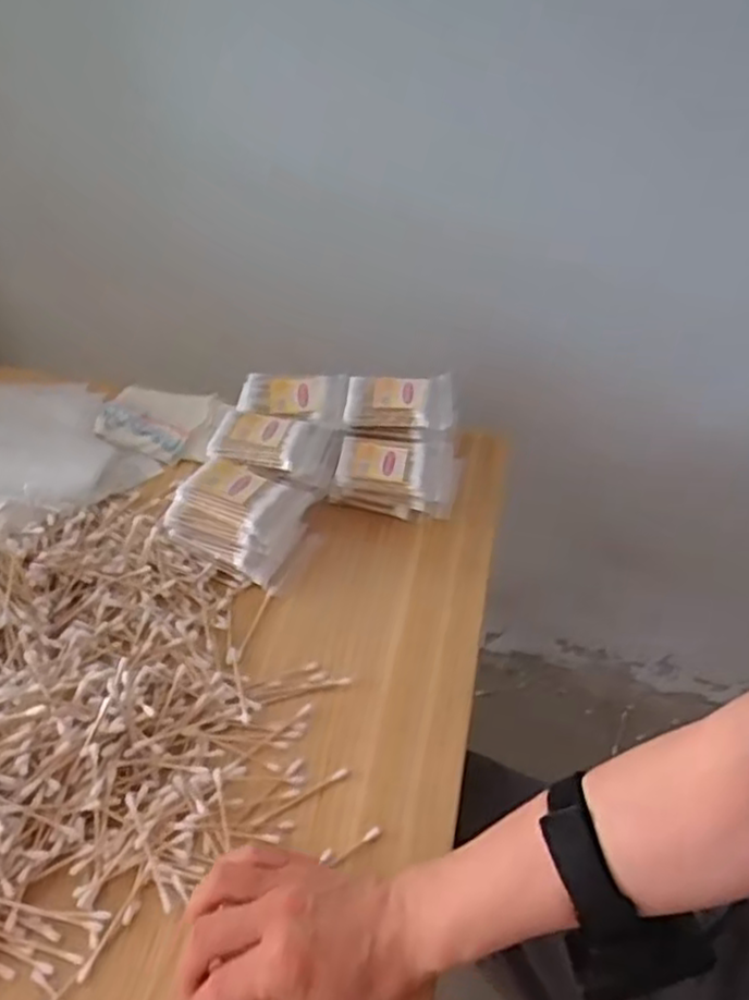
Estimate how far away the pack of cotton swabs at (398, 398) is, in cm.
65.0
